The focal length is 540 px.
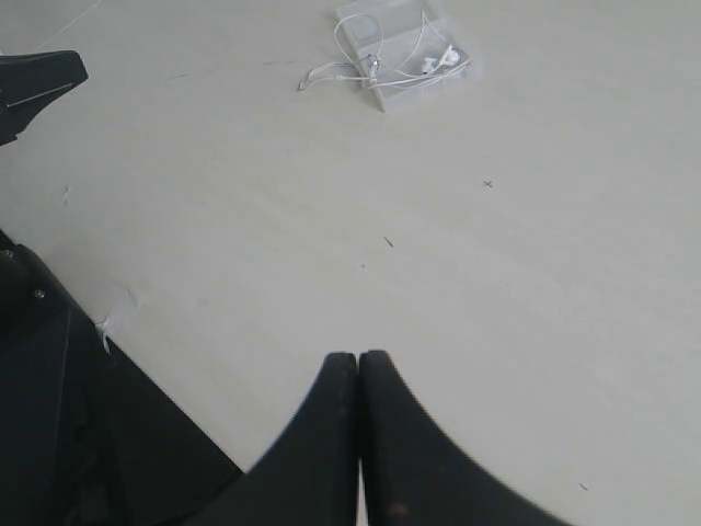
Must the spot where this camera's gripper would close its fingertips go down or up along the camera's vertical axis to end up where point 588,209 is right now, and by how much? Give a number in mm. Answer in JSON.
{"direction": "up", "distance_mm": 61}

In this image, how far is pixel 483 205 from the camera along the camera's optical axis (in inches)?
19.13

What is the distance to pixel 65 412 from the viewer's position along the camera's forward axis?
49.2cm

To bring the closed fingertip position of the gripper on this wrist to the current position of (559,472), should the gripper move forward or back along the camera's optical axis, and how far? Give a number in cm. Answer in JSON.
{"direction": "forward", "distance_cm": 23.8}

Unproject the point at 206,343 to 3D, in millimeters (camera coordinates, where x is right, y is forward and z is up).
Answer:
(-122, 465, -88)

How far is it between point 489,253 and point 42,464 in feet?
1.410

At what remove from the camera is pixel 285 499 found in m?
0.066

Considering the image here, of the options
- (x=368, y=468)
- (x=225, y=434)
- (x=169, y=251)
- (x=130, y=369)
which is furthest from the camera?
(x=169, y=251)

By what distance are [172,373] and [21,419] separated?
0.142m

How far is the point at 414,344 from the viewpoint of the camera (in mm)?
427

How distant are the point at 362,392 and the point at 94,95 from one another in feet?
2.344

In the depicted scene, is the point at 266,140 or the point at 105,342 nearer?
the point at 105,342

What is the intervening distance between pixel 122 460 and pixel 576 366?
0.391m

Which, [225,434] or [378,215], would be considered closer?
[225,434]

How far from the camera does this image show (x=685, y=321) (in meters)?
0.396

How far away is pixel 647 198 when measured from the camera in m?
0.457

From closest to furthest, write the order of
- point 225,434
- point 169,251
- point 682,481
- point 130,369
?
1. point 682,481
2. point 225,434
3. point 130,369
4. point 169,251

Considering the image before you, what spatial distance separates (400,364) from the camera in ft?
1.378

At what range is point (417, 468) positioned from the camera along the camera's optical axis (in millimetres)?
73

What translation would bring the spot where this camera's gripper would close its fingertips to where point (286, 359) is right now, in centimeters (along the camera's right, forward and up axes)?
(-5.2, 32.1, -6.3)

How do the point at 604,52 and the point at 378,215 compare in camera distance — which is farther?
the point at 604,52

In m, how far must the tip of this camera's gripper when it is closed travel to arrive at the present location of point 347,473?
0.044

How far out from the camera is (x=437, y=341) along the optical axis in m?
0.424

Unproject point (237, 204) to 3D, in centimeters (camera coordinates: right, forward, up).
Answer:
(-11.3, 54.5, 3.8)

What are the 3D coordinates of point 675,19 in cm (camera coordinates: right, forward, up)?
(34.0, 56.6, 23.1)

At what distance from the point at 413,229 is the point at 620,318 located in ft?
0.585

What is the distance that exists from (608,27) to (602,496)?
0.467 metres
